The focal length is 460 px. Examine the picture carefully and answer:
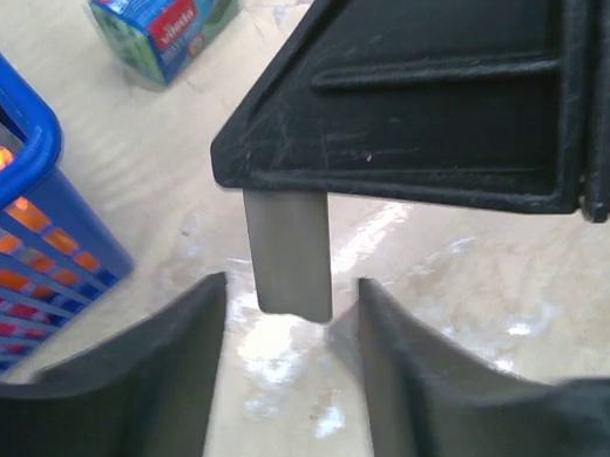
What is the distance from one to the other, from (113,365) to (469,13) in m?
0.086

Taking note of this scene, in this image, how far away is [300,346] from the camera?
351 millimetres

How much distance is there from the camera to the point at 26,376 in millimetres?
343

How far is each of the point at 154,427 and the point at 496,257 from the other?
1.135 feet

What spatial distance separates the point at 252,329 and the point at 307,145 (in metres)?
0.274

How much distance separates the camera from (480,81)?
0.077 m

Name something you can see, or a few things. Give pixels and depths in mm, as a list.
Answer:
- thin grey cover (289, 250): 125 mm

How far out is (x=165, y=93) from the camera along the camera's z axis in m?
0.428

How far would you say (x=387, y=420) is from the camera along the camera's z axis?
8.7cm

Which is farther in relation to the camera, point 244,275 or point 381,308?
point 244,275

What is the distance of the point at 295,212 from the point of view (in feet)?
0.385

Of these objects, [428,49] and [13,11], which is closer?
[428,49]

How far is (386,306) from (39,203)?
17.6 cm

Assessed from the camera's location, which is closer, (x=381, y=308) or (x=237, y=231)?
(x=381, y=308)

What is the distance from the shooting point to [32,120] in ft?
0.585

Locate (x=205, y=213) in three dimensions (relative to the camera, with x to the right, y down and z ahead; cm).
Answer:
(-8.3, -1.3, 38.7)

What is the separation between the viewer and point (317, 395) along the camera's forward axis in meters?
0.339

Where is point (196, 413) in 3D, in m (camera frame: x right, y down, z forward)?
(-0.026, 0.044, 0.111)
